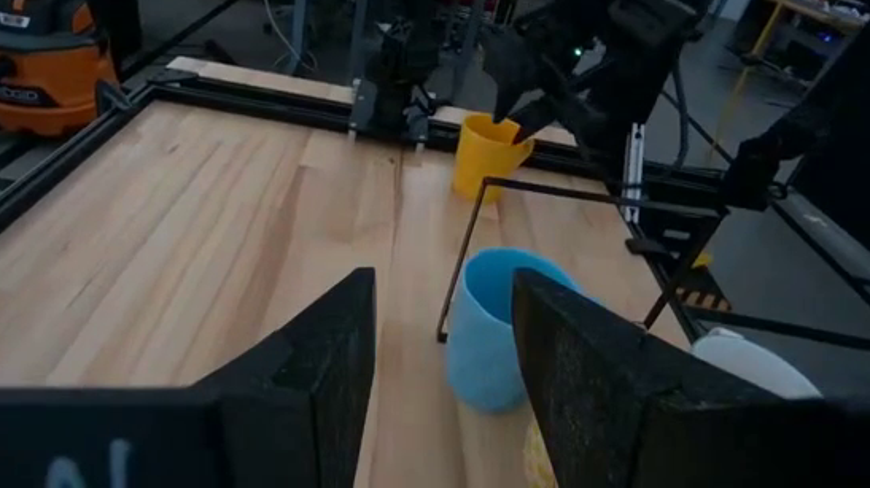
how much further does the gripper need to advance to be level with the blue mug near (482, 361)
about 21.3 centimetres
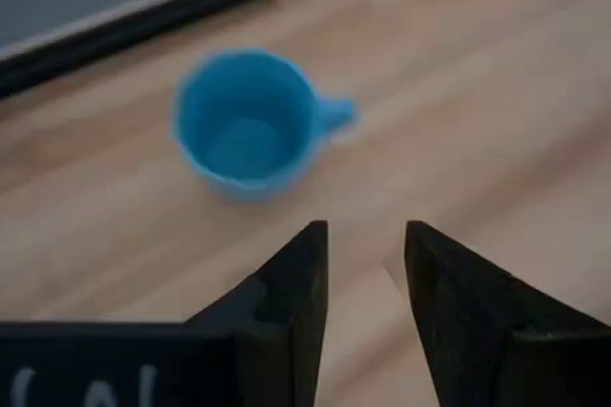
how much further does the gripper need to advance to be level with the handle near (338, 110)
about 18.6 centimetres
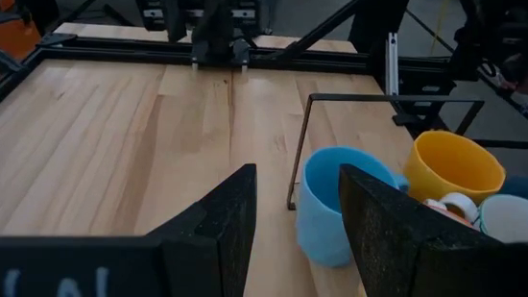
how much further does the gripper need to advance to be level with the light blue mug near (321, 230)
about 14.6 centimetres
